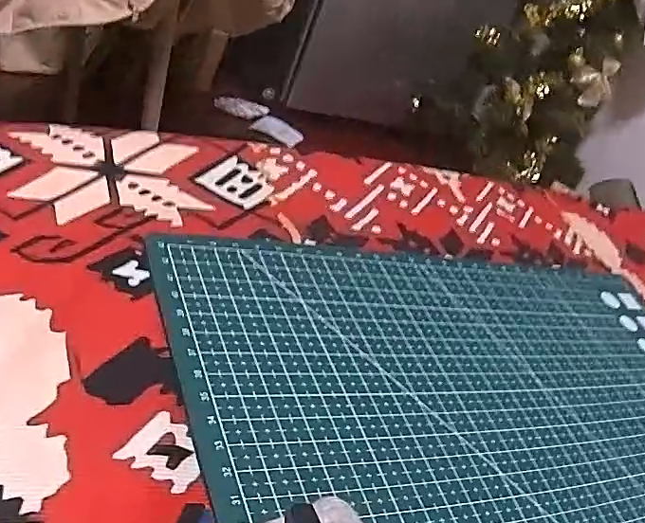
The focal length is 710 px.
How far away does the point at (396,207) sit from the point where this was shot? Around 15.2 inches.
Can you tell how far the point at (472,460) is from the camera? Around 9.6 inches.
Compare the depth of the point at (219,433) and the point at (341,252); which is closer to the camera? The point at (219,433).
